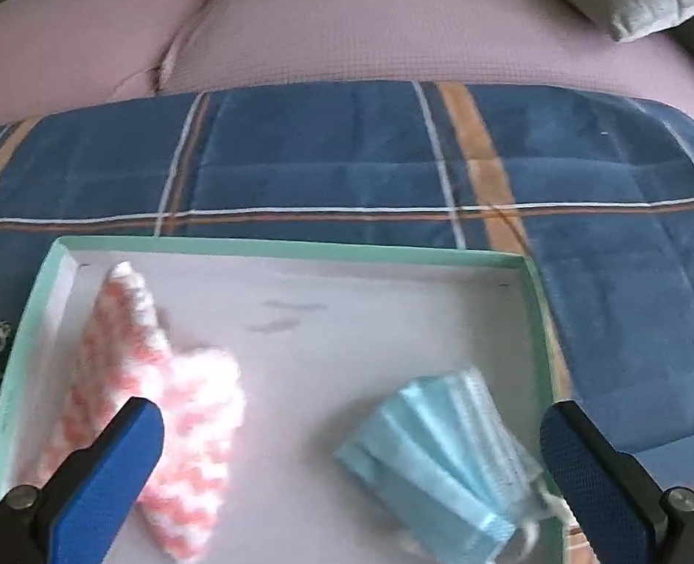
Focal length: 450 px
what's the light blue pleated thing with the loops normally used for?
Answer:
It's a disposable face mask, worn over the nose and mouth to limit the spread of germs.
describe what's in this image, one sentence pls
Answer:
A gripper's two blue-padded fingers reach over a pale tray with a green rim that holds a crumpled red-and-white patterned cloth and a light blue face mask, set on a dark blue plaid fabric.
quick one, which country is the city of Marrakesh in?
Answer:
Marrakesh is in Morocco.
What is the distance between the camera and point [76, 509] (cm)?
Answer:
6.4cm
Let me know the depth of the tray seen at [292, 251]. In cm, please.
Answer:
25.4cm
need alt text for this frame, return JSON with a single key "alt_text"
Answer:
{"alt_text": "Gripper view of a green-rimmed tray holding a blue face mask and a patterned red-and-white cloth, on blue plaid fabric"}
